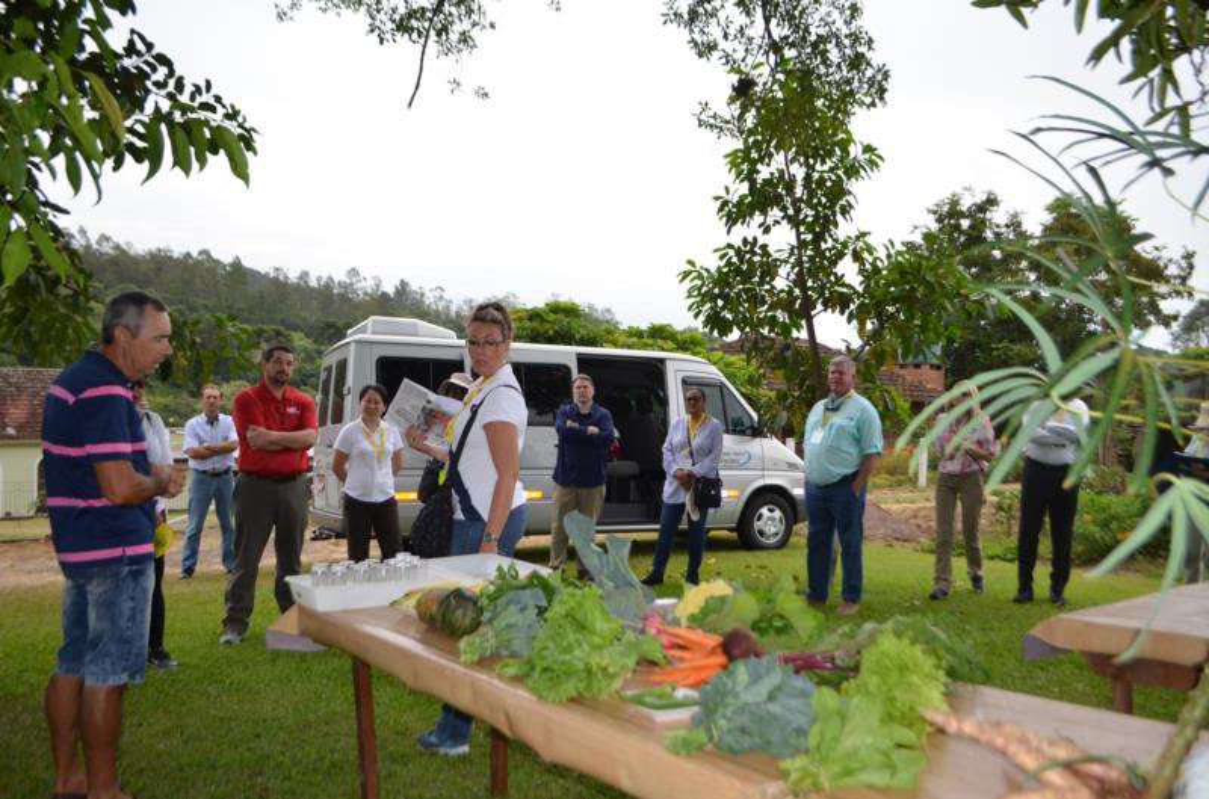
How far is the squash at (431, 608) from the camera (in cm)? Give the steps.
Opposite edges: (444, 586), (427, 625)
True size ~ 12.1 cm
Size in the image = sqrt((444 - 427)**2 + (625 - 586)**2) = 43 px
Focal length ~ 900 px
Distance from the camera = focal length * true size / size in the image = 900 * 12.1 / 43 = 253.3 cm
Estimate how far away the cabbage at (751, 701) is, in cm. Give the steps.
Opposite edges: (673, 736), (808, 736)
True size ~ 23.4 cm
Size in the image = 808 - 673 = 135 px
Distance from the camera = focal length * true size / size in the image = 900 * 23.4 / 135 = 156.0 cm
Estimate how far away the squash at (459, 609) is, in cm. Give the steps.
Opposite edges: (459, 587), (459, 637)
True size ~ 13.7 cm
Size in the image = 637 - 587 = 50 px
Distance from the camera = focal length * true size / size in the image = 900 * 13.7 / 50 = 246.6 cm
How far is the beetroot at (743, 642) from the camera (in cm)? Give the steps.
Opposite edges: (721, 647), (763, 647)
True size ~ 9.0 cm
Size in the image = 763 - 721 = 42 px
Distance from the camera = focal length * true size / size in the image = 900 * 9.0 / 42 = 192.9 cm
